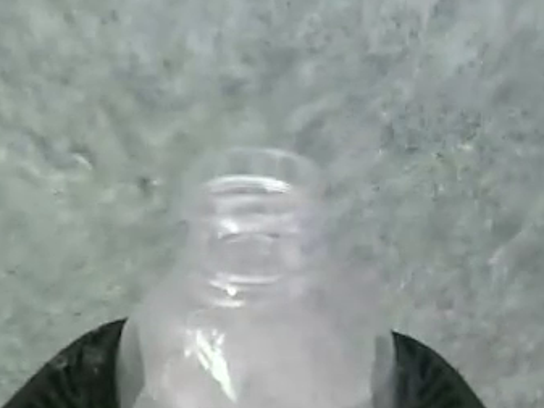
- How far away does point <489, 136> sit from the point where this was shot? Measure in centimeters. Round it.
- About 17 cm.
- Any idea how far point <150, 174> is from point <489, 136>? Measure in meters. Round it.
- About 0.08 m.
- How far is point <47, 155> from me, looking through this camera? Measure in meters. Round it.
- About 0.18 m.
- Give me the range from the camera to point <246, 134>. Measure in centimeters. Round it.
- About 18 cm.
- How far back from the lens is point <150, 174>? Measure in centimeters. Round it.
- About 18 cm.
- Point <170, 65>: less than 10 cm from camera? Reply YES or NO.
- NO.
